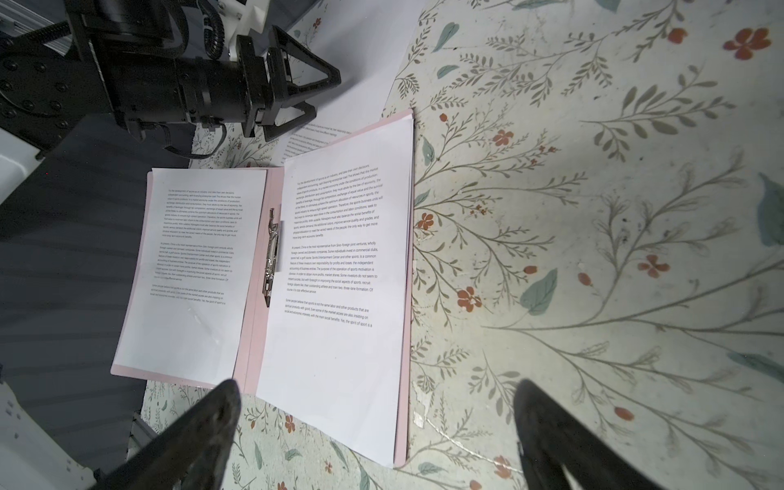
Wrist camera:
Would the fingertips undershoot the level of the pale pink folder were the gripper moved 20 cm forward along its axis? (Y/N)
Y
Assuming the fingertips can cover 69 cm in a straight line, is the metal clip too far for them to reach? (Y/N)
N
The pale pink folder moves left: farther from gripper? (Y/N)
Y
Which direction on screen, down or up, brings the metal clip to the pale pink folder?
down
